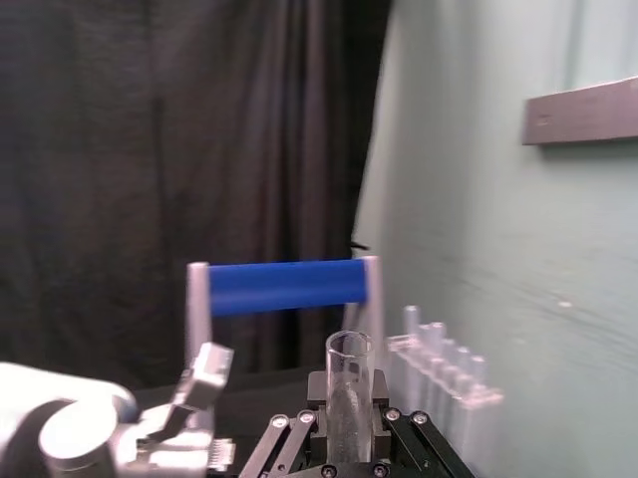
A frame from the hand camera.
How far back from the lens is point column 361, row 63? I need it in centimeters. Approximately 119.4 cm.
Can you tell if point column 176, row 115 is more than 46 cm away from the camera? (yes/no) yes
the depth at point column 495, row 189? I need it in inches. I'd estimate 32.4 in.
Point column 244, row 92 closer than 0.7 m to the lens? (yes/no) no
